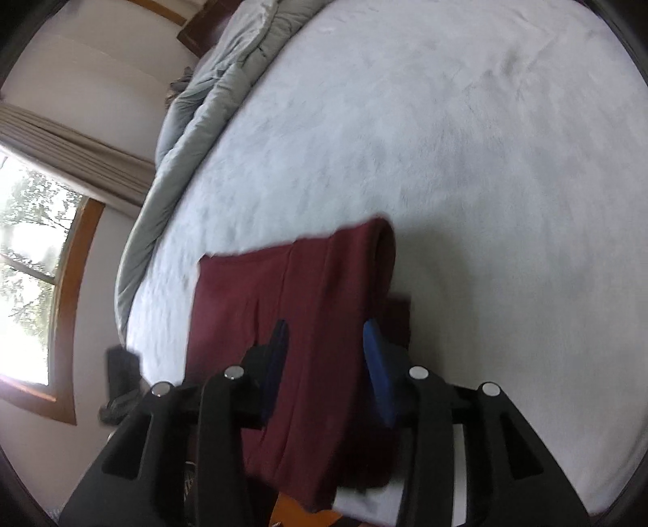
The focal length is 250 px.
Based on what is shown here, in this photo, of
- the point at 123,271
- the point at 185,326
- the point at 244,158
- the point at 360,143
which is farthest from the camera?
the point at 123,271

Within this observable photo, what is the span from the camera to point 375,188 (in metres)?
0.23

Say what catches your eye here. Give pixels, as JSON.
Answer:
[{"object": "dark red pants", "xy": [316, 324]}]

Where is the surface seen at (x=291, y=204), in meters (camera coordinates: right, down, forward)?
(-0.047, -0.086, 0.328)

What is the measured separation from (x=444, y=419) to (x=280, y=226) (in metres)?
0.30

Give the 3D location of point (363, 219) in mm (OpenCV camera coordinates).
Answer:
(35, -46, 233)

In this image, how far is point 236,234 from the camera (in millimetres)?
412

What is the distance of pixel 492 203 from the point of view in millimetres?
153

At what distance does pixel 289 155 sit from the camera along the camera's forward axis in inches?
15.38

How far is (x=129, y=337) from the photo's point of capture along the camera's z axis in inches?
27.84

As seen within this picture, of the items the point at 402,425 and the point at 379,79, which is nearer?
the point at 402,425

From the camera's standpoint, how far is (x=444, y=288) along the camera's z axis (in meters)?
0.17

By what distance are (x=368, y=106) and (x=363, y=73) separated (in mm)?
120

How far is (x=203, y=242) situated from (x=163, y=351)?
280mm

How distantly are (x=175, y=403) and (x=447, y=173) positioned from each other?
0.762 ft

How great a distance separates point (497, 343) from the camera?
12.9 centimetres

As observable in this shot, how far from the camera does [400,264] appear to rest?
0.19 metres

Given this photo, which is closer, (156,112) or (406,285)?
(406,285)
